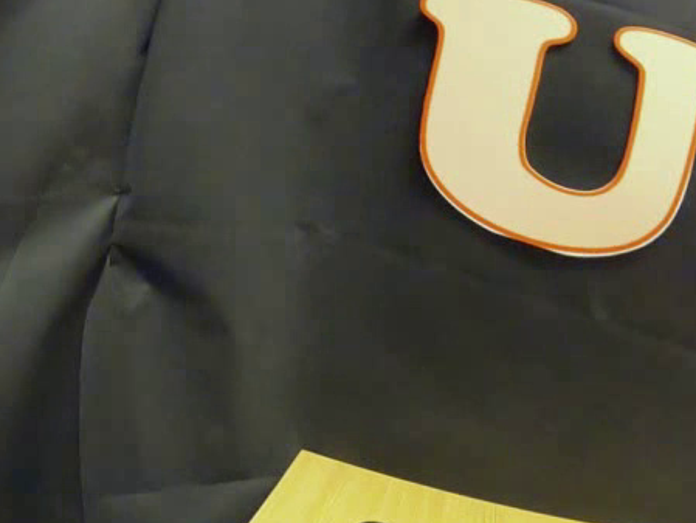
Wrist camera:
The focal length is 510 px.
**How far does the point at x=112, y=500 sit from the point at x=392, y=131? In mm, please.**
634

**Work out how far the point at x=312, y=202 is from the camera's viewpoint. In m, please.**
0.571

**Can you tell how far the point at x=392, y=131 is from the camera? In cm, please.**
54.3

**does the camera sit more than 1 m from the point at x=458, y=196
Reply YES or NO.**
NO

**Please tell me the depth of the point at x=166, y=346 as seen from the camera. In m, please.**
0.568

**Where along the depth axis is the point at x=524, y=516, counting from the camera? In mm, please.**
592

